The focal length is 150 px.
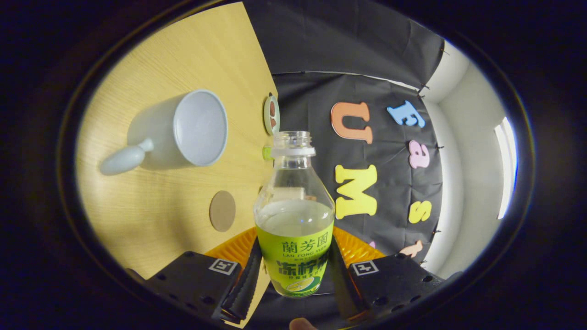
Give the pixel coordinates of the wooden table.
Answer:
(183,59)

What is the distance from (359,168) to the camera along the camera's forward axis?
851mm

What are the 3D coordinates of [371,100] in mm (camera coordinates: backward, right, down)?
(-889, 551, -576)

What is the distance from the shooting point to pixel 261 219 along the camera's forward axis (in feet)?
0.32

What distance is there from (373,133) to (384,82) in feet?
2.03

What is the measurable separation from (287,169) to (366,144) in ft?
2.95

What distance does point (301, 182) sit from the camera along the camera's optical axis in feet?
0.33

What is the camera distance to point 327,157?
0.85m

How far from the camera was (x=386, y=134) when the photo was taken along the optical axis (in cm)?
87.8

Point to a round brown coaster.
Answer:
[222, 211]

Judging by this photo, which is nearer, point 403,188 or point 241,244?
point 241,244

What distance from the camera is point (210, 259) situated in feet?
0.20

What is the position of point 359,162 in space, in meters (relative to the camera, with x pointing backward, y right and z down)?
(-0.855, 0.378, -0.039)

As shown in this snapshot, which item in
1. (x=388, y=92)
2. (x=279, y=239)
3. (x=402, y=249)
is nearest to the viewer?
(x=279, y=239)

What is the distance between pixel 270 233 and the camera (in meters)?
0.09

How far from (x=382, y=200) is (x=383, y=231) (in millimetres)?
256

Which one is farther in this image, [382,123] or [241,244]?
[382,123]

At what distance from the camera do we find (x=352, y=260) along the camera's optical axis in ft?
0.25

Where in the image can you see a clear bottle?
(294, 220)

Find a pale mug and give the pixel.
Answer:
(183, 130)

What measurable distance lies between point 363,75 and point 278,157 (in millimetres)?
1243
